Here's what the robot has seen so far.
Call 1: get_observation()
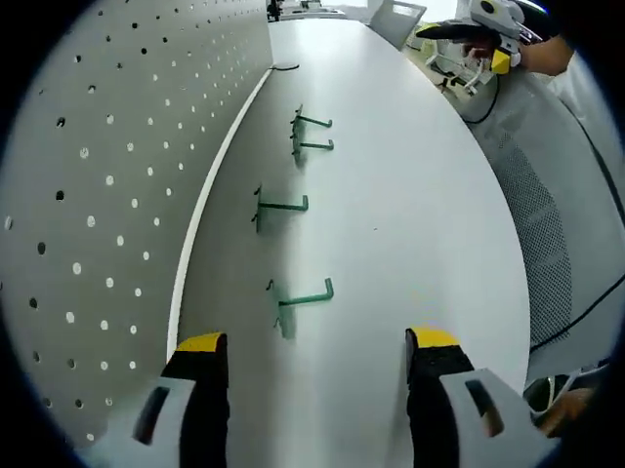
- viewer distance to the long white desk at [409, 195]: 17.9 cm
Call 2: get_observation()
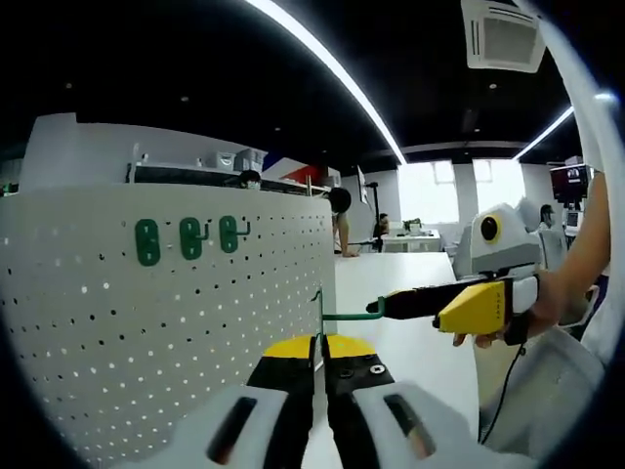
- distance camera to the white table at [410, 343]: 45.2 cm
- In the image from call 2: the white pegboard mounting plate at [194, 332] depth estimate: 18.6 cm
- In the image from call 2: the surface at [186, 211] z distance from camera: 18.7 cm
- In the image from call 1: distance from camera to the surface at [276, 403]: 11.2 cm
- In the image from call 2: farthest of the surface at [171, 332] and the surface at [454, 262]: The surface at [454, 262]
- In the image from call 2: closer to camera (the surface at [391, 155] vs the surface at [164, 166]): The surface at [164, 166]
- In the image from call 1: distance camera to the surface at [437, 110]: 25.1 cm
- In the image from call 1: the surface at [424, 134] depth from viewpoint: 21.8 cm
